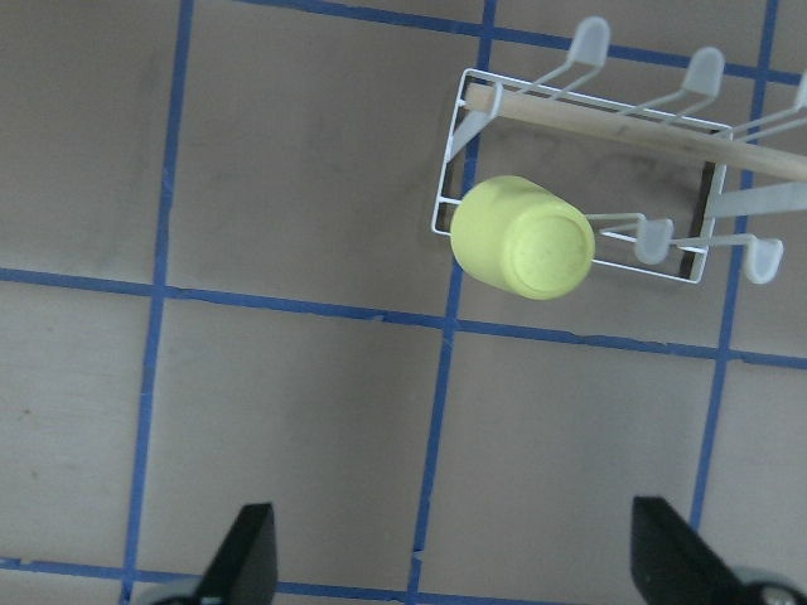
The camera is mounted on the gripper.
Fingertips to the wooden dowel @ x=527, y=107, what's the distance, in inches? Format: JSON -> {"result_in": 8.6}
